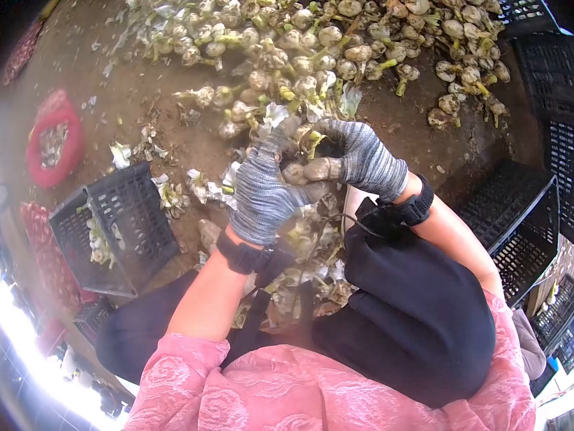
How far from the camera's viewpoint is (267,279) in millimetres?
570

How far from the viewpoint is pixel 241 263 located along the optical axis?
249 mm

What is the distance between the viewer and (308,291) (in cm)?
61.1

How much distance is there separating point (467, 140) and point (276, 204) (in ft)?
1.779

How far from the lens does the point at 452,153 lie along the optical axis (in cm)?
43.3

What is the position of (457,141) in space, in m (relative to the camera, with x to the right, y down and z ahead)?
(0.430, -0.196, 0.417)

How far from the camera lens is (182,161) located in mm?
503

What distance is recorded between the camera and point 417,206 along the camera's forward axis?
8.57 inches

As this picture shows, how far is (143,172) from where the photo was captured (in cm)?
49.2

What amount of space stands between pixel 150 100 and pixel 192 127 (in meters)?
0.164

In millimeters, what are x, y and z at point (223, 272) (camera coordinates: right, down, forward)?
(-76, 67, 252)

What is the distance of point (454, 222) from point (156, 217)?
646 mm

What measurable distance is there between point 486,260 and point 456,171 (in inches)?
14.06

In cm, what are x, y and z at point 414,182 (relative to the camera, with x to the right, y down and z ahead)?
(14.3, -3.9, 21.9)

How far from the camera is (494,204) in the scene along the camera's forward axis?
360 millimetres

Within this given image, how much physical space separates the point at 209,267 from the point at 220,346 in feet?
0.384

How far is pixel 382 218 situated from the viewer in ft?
0.861
